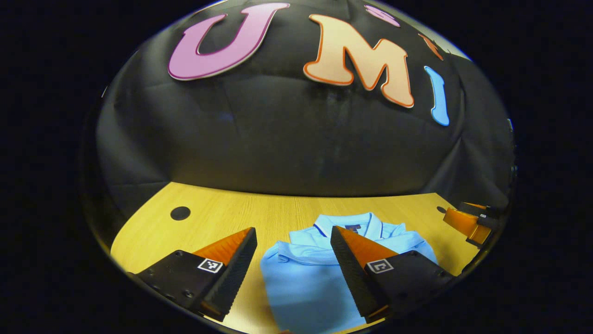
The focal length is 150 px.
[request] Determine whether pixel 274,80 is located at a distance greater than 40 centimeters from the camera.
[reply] no
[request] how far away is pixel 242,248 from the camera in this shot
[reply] Around 10 centimeters.
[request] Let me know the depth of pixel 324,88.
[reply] Estimated at 26 centimeters.
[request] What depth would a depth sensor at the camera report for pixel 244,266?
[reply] Pixel 244,266 sits about 9 centimeters away.
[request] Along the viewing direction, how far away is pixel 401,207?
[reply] Estimated at 36 centimeters.
